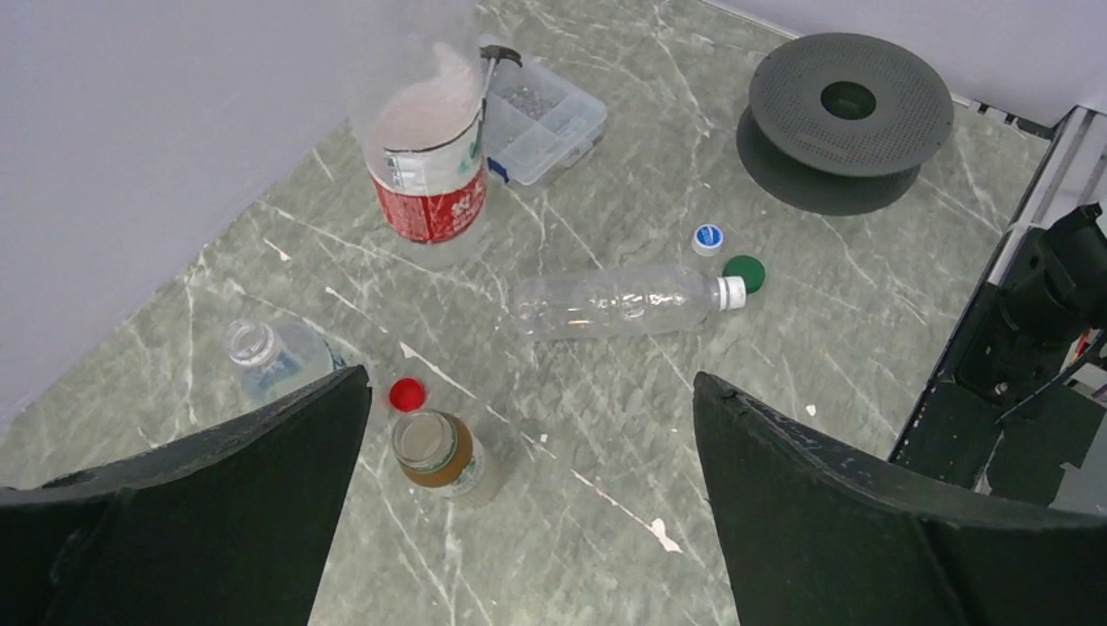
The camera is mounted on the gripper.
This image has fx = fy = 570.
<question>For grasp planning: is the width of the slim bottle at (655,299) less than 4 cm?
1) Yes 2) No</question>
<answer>2</answer>
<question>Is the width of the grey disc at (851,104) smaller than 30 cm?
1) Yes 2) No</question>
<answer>1</answer>
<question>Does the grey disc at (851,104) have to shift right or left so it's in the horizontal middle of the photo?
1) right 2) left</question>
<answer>2</answer>
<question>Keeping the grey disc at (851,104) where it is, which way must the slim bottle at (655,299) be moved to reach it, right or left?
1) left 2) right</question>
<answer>2</answer>
